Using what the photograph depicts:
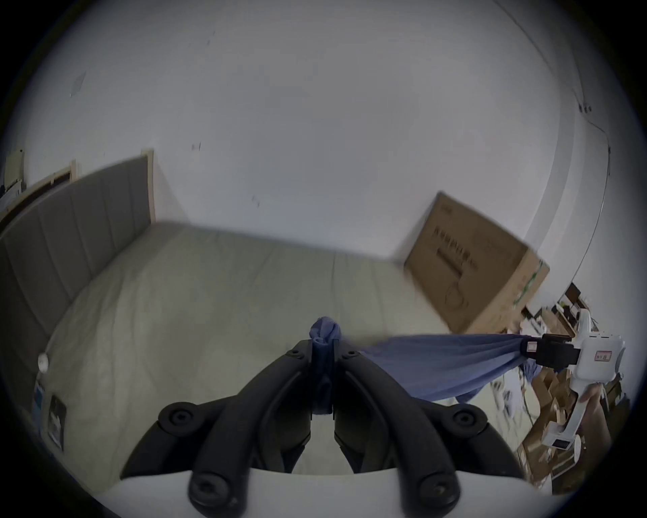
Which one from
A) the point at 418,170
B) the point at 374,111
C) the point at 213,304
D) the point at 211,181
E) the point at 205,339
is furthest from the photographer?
the point at 418,170

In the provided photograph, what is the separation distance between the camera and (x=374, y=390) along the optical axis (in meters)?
0.060

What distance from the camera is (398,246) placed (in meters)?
1.068

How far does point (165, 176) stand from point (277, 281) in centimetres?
77.8

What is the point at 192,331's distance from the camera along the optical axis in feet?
1.287

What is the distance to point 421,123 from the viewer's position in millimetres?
675

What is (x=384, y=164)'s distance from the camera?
794 mm

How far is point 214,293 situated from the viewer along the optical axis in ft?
1.712

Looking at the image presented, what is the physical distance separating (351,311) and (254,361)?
1.173 ft

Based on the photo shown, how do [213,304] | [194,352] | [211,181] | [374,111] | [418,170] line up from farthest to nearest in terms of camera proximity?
[418,170]
[211,181]
[374,111]
[213,304]
[194,352]

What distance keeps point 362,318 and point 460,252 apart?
0.566m

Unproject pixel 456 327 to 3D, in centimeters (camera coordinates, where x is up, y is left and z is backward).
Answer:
(-29.5, -57.7, -67.3)

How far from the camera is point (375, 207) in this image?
3.002 feet

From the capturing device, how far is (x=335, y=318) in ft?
1.913

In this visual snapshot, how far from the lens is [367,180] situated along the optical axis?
2.735ft

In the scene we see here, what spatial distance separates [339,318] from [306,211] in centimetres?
52.8

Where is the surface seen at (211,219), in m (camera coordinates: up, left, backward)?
(0.199, 0.559, -0.836)

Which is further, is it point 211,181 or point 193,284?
point 211,181

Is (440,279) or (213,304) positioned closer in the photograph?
(213,304)

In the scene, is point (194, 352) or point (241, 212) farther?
point (241, 212)

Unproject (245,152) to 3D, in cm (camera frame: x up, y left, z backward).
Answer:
(46.2, 33.5, -69.7)

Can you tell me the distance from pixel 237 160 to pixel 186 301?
60.9 cm

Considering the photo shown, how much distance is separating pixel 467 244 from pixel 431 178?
0.392 meters
